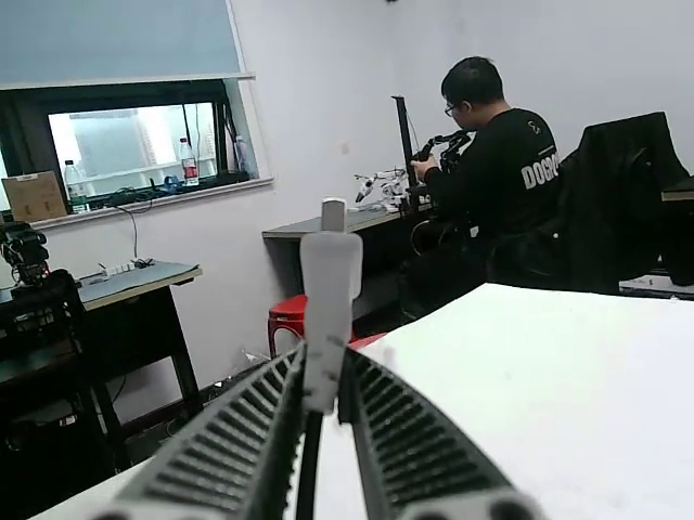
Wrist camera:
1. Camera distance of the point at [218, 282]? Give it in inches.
90 inches
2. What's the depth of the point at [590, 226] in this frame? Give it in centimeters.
134 centimeters
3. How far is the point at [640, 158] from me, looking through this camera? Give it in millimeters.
1314 millimeters
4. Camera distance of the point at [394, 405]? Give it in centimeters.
11 centimeters
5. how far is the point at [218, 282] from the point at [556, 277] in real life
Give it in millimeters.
1466 millimeters
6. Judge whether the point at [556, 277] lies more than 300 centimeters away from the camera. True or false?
false
